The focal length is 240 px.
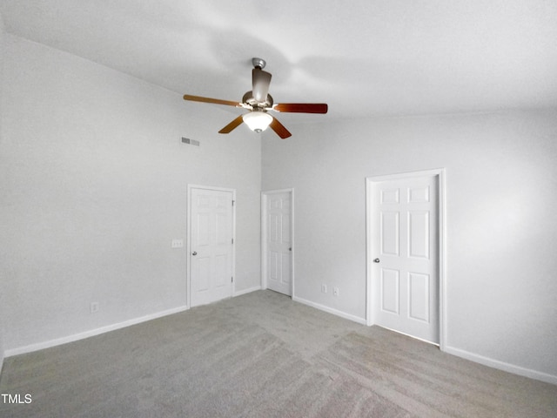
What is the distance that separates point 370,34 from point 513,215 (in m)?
2.18

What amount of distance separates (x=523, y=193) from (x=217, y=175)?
3.93 meters

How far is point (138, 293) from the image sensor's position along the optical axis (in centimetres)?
324

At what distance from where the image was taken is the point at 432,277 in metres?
2.83

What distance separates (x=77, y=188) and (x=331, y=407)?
11.2 ft

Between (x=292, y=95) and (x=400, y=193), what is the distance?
1.85m

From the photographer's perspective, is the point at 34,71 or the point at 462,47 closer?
the point at 462,47

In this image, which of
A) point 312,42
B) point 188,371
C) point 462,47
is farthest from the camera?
point 188,371

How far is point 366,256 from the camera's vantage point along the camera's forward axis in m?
3.31

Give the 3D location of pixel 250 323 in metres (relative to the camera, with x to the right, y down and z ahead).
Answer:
(-0.39, 1.58, 3.27)

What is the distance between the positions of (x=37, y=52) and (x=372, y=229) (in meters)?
4.44

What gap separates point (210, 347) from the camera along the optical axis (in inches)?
105

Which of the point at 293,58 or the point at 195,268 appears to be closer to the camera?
the point at 293,58

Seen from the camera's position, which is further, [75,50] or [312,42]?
[75,50]

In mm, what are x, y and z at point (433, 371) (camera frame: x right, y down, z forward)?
(1511, 1579, 2307)

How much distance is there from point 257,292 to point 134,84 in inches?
154

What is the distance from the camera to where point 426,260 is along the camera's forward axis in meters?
2.88

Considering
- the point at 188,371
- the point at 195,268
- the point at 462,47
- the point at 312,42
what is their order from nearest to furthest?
the point at 462,47 → the point at 312,42 → the point at 188,371 → the point at 195,268

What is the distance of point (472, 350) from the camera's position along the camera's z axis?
2502mm

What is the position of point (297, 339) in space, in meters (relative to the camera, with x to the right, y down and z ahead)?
(0.23, 1.58, 2.88)

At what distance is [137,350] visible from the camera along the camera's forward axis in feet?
8.48

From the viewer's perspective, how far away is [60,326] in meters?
2.66

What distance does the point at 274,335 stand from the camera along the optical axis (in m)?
2.95
